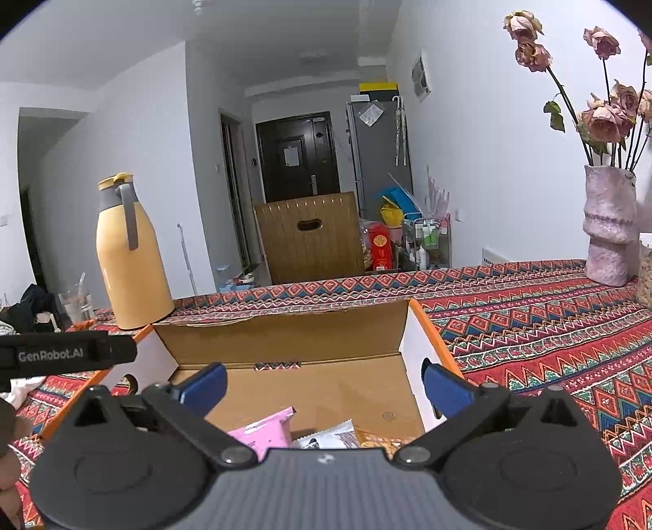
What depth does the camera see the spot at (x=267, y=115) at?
Roughly 417.9cm.
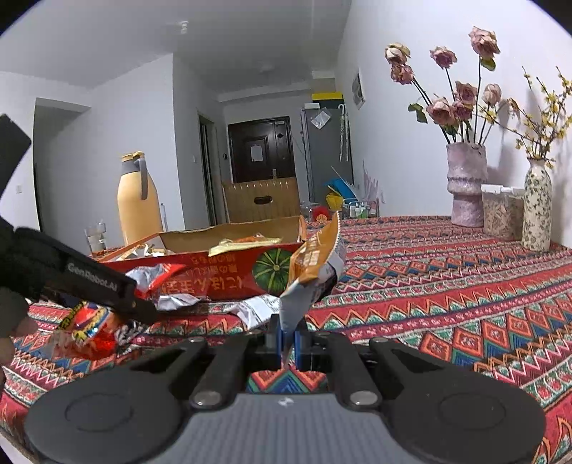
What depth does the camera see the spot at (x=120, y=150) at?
Roughly 266.3cm.
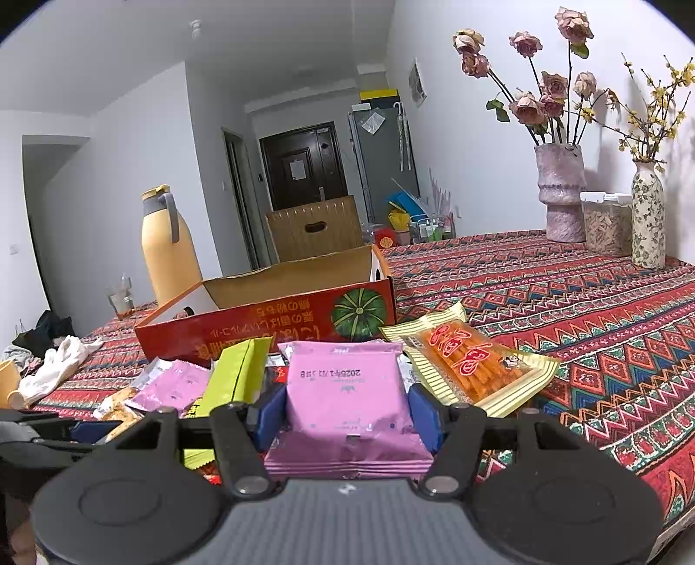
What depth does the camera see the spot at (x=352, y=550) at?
Roughly 4.0cm.
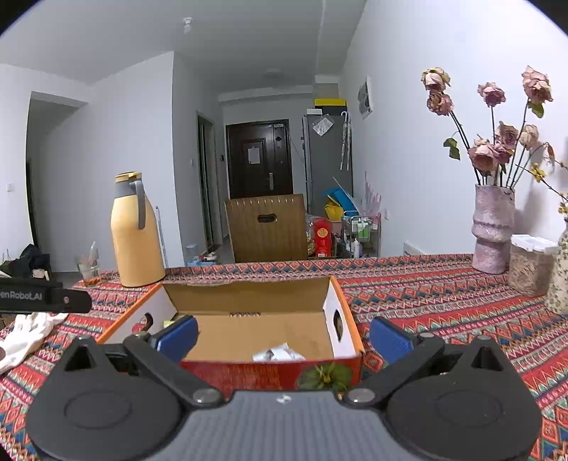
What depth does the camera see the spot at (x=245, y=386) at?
Roughly 26.1cm.
